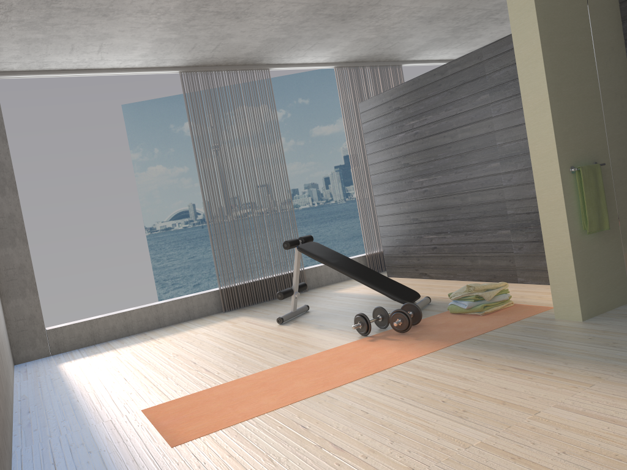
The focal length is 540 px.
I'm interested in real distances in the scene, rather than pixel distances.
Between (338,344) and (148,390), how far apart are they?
132 cm

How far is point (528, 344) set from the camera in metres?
3.16

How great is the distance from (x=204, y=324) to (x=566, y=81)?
4.00 meters

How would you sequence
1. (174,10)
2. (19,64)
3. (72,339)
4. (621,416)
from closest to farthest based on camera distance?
(621,416) < (174,10) < (19,64) < (72,339)

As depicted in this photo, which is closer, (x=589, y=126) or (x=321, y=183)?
(x=589, y=126)

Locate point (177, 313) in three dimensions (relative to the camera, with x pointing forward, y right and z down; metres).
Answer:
(5.95, -1.49, 0.86)

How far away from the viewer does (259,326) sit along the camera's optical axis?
502 cm

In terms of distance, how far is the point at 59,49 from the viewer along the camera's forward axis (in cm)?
483

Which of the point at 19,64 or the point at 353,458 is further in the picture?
the point at 19,64

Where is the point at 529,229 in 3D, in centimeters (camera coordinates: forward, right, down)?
(472, 188, -5)

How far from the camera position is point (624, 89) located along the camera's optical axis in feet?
9.76

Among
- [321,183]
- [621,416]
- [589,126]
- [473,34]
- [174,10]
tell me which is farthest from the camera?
[321,183]

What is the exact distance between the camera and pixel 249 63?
20.7 feet

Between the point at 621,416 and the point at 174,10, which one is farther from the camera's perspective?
the point at 174,10

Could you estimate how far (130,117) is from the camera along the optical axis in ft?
117

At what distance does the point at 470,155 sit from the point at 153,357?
11.1 feet

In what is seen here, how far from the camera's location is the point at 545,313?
3.76 meters

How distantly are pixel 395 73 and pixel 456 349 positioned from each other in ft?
16.6

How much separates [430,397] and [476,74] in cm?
335

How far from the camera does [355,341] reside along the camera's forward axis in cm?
390

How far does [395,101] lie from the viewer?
19.6 ft

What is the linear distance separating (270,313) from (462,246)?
2072 millimetres

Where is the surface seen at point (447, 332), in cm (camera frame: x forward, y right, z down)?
(370, 92, 67)
